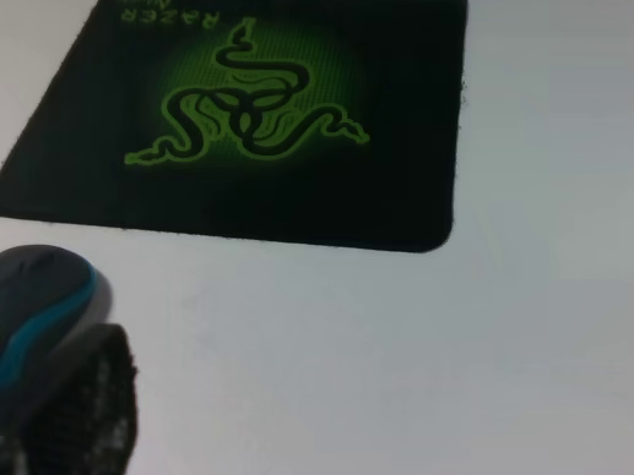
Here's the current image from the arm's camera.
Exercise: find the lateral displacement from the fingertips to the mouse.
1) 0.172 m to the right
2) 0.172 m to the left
2) 0.172 m to the left
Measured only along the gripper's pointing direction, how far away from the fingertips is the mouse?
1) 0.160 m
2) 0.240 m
2) 0.240 m
